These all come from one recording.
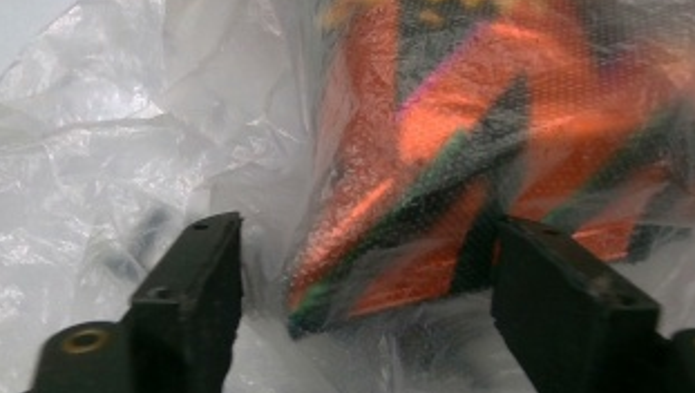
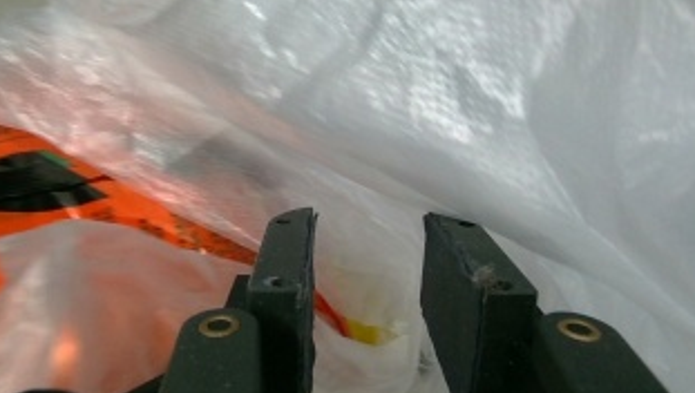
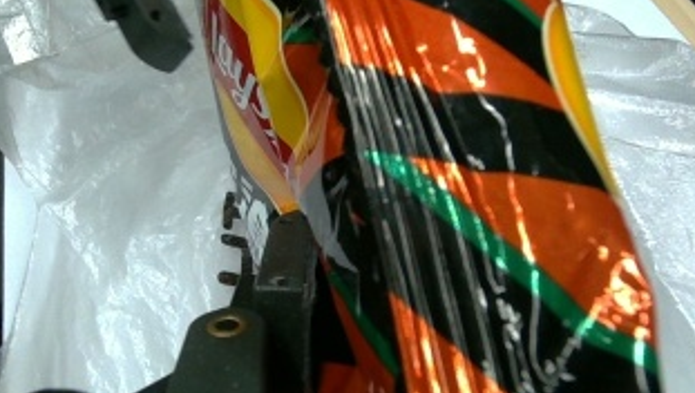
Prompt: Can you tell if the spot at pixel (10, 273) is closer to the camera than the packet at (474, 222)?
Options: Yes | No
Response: No

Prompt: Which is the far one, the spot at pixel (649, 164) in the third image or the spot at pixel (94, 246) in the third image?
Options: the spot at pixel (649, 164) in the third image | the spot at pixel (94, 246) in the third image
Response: the spot at pixel (649, 164) in the third image

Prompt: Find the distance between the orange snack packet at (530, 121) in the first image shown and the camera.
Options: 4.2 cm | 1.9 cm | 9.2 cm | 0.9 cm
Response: 9.2 cm

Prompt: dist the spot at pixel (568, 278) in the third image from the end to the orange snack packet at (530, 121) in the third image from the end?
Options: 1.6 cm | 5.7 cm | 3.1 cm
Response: 3.1 cm

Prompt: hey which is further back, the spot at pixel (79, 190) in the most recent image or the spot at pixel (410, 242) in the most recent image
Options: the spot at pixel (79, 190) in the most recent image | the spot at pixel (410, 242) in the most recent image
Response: the spot at pixel (79, 190) in the most recent image

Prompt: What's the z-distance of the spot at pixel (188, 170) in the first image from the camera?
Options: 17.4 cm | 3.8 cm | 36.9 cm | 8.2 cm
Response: 17.4 cm

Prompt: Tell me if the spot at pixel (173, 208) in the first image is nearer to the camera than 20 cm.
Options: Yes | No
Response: Yes

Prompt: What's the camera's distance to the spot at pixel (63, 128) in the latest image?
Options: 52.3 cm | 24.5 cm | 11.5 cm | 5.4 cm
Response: 24.5 cm

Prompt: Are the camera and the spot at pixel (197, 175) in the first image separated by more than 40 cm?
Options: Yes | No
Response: No

